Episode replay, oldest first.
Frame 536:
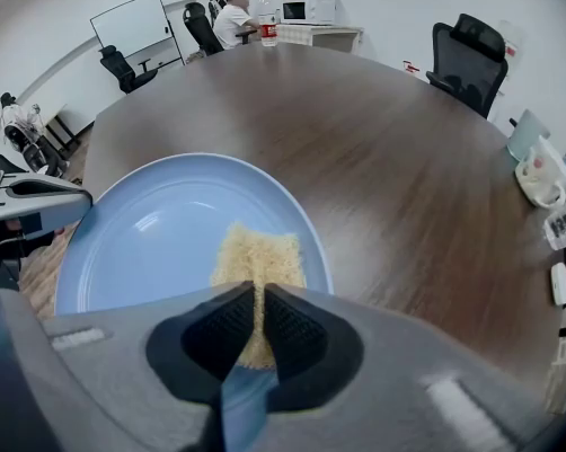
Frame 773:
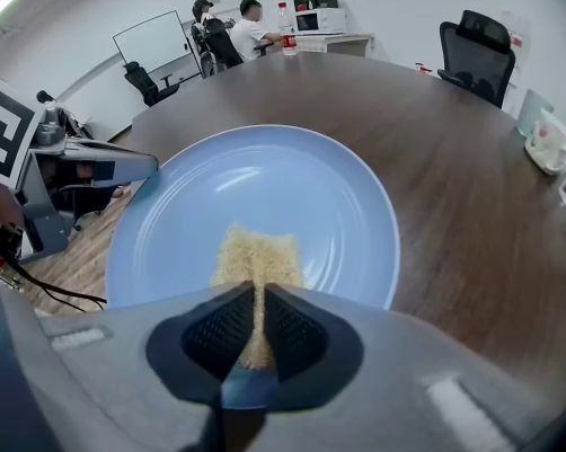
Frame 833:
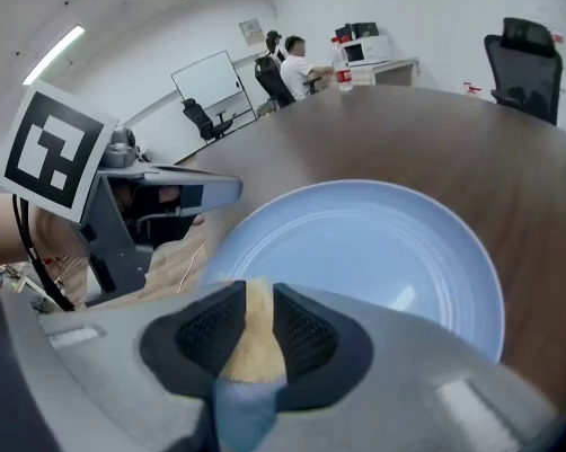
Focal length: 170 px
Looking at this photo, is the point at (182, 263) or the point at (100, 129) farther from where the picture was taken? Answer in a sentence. The point at (182, 263) is more distant.
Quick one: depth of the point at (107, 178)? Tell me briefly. Roughly 6.9 cm.
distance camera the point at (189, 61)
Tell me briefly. Maybe 219.7 cm.
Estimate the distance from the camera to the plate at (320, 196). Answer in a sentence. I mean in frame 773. Its depth is about 15.9 cm.
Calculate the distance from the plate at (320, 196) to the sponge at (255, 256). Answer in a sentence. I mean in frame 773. My estimate is 8.2 cm.
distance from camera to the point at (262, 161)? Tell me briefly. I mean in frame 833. 37.0 cm or so.
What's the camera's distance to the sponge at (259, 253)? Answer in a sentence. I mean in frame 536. The depth is 12.8 cm.
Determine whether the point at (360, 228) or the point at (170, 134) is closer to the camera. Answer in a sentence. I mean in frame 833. The point at (360, 228) is in front.
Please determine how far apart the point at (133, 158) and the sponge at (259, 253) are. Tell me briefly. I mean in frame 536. About 25.9 cm apart.
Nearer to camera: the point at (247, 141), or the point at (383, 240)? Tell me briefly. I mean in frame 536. The point at (383, 240), it seems.
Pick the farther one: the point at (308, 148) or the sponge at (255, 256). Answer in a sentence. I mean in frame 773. The point at (308, 148) is farther.
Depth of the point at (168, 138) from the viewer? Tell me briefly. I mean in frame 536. About 20.8 cm from the camera.
